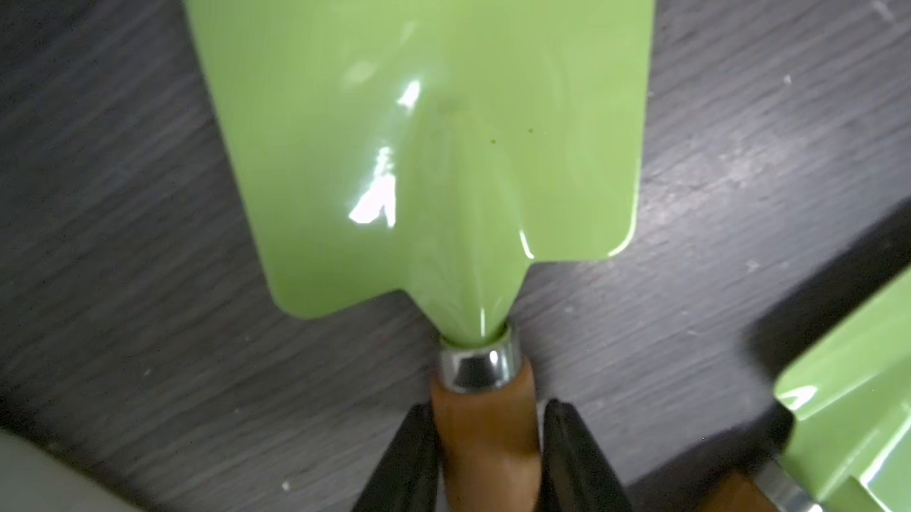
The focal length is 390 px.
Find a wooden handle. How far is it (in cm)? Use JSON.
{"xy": [488, 422], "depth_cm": 7.3}
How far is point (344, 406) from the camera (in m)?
0.10
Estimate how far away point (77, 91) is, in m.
0.07
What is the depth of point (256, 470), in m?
0.10
